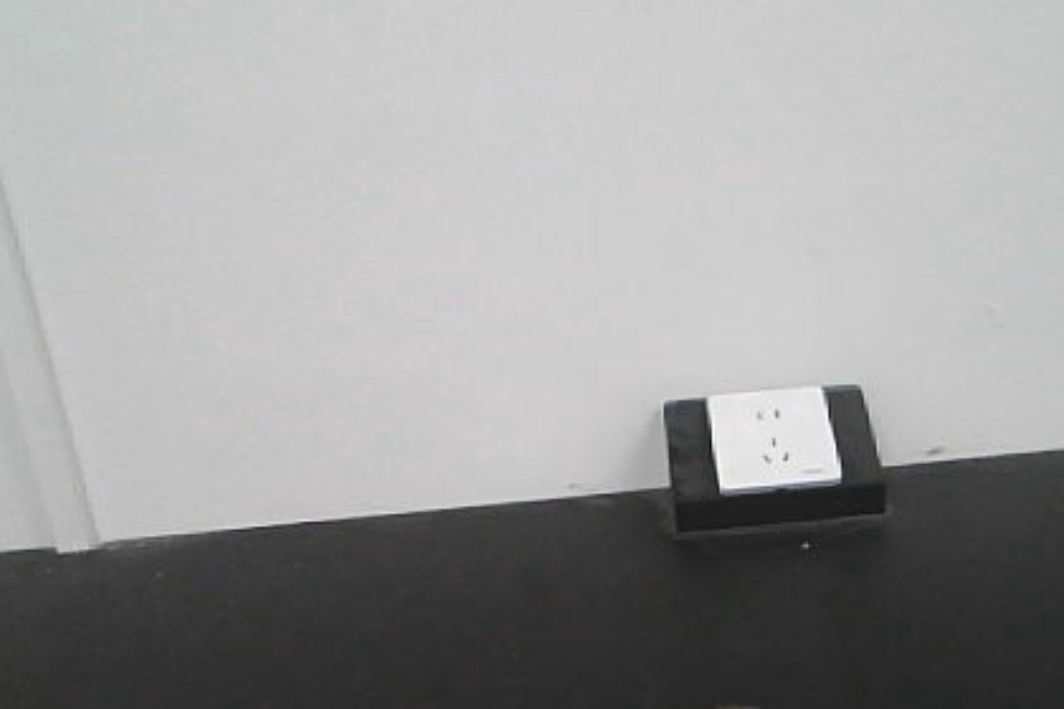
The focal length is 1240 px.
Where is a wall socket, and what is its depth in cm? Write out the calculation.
Position in the image: (773, 436)
Edges: (711, 447), (832, 433)
Span in pixels = √((832 − 711)² + (447 − 433)²) = 122 px
Actual span ≈ 8.6 cm
Distance = focal length × actual span ÷ span in pixels = 1240 × 8.6 ÷ 122 = 87.4 cm
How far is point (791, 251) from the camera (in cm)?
87.4
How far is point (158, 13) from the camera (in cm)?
77.8
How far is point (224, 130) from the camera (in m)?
0.808
